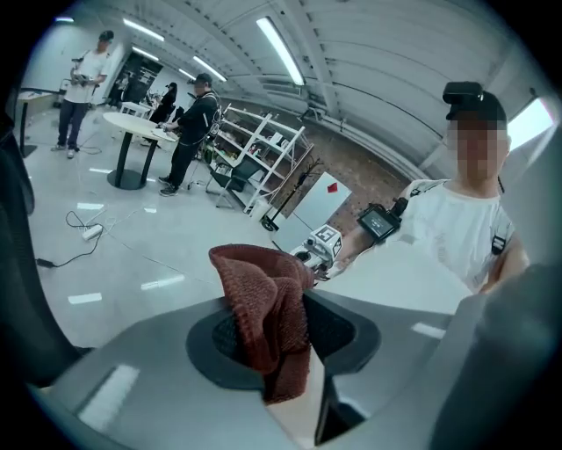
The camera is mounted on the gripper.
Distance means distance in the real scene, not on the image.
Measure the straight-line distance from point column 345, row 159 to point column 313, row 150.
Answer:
2.4 ft
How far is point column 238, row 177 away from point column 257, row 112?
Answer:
9.5 ft
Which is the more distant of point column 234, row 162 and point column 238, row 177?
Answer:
Point column 234, row 162
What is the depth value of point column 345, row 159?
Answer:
7.7 ft
